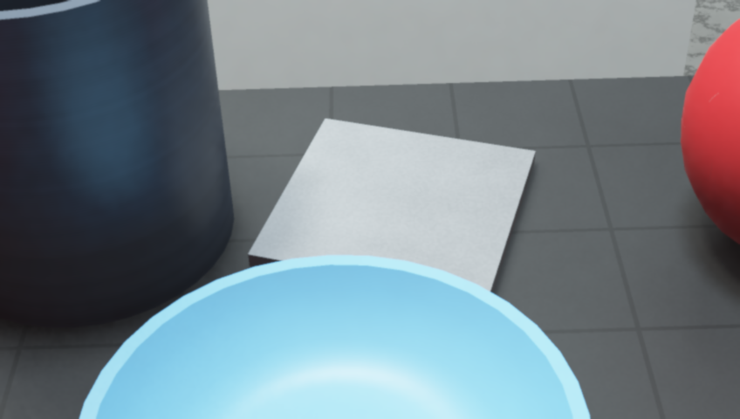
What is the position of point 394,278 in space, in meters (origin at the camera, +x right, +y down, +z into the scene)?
(0.005, 0.014, 0.247)

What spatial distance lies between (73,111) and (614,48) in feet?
1.657

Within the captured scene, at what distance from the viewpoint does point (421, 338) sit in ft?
0.804

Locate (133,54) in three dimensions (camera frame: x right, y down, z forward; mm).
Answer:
(-46, -30, 231)

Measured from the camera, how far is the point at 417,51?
0.687m

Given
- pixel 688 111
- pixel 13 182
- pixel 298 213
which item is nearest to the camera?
pixel 13 182

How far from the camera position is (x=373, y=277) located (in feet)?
0.814

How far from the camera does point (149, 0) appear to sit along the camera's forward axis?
0.748 ft

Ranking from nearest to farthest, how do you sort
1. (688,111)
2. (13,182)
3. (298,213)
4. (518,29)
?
(13,182)
(688,111)
(298,213)
(518,29)

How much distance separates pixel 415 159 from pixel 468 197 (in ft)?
0.066

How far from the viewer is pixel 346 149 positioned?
0.307m

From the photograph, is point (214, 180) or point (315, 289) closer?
point (315, 289)

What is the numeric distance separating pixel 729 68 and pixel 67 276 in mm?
147

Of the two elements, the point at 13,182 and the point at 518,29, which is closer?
the point at 13,182

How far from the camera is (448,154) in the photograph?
30.5 centimetres

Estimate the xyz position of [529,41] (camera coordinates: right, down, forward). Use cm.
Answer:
(9.2, -9.7, 68.4)

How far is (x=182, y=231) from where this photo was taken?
10.39 inches

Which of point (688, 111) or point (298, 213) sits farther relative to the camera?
point (298, 213)

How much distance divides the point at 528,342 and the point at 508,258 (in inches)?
1.98

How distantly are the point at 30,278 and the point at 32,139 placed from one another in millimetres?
38

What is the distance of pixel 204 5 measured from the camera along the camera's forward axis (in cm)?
25.1

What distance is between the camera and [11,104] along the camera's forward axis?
227 mm

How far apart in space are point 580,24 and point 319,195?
42.0cm
